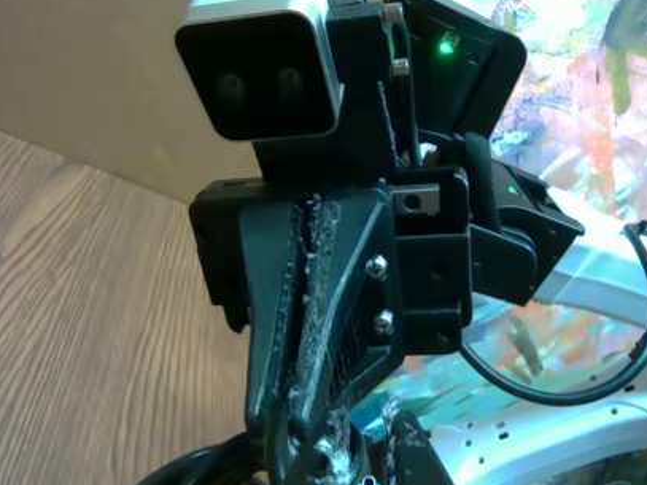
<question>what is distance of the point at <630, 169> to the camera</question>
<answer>Estimated at 949 mm.</answer>
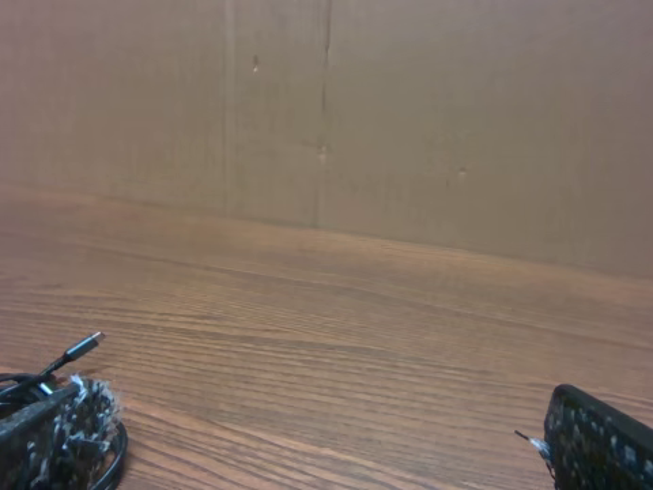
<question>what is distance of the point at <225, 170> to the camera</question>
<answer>Estimated at 667 mm.</answer>
